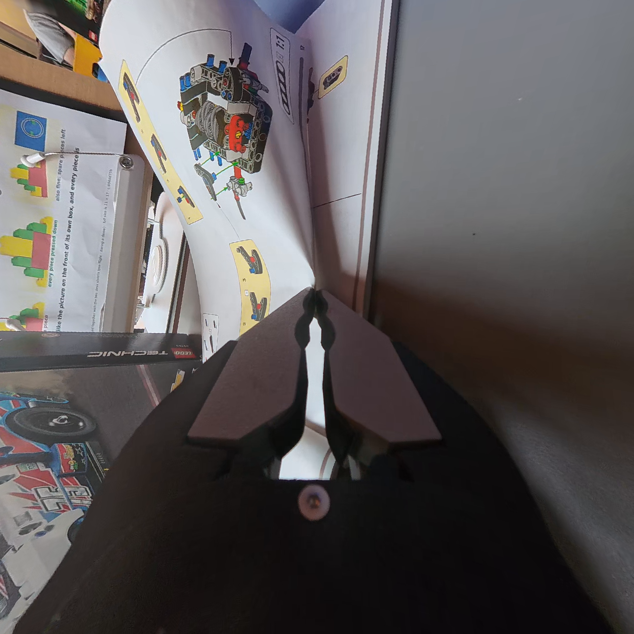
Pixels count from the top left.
- measured depth of the spot at pixel column 558, row 190: 3.4in
- the spot at pixel column 338, row 172 distance to camera: 5.9in
- the spot at pixel column 471, row 264 compared to the spot at pixel column 416, row 452, nearer: the spot at pixel column 416, row 452
- the spot at pixel column 472, row 334 depth from viewpoint: 4.0in
- depth excess of the spot at pixel column 195, row 331 over the spot at pixel column 27, row 418: 4.2in
